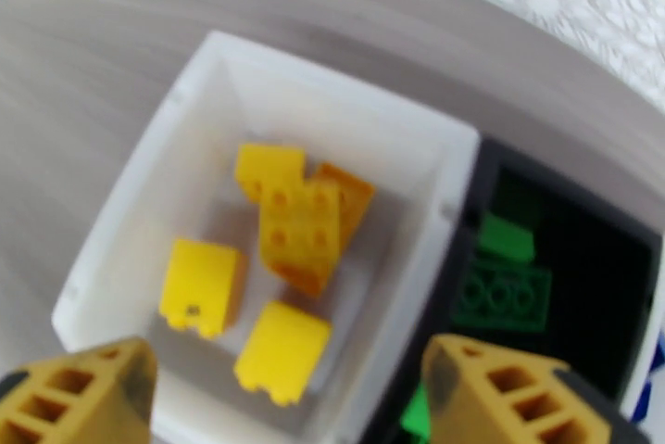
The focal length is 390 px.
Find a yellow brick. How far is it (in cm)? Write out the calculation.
Position in the image: (262, 165)
Edge pixels: (235, 171), (302, 177)
Span in pixels = √((302 - 235)² + (177 - 171)²) = 67 px
Physical span ≈ 3.2 cm
Distance from the camera = focal length × physical span / span in pixels = 390 × 3.2 / 67 = 18.6 cm
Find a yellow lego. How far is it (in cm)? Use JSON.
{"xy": [280, 355], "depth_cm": 15.6}
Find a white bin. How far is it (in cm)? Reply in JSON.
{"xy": [242, 91], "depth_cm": 17.9}
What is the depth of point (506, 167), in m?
0.132
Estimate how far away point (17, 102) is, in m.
0.255
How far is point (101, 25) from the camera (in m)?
0.272
